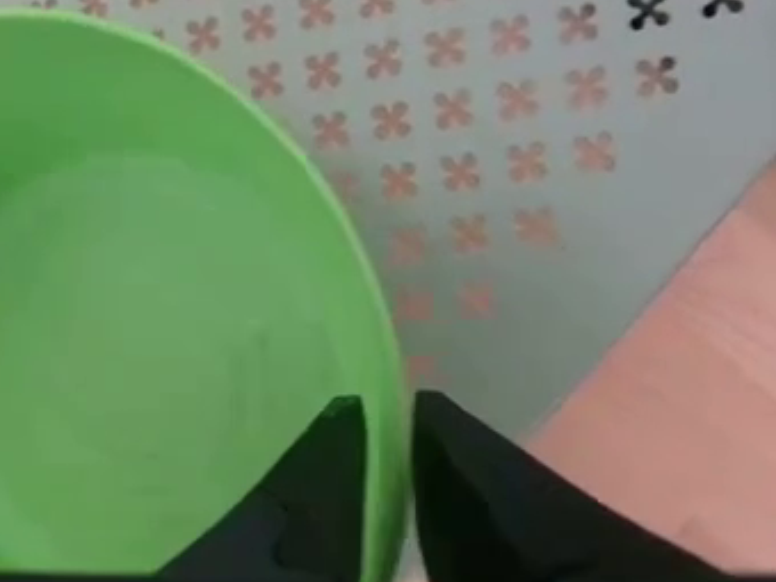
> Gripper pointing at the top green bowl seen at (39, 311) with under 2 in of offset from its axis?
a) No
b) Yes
a
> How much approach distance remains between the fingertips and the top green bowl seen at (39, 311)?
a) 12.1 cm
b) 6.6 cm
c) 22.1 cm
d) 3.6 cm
d
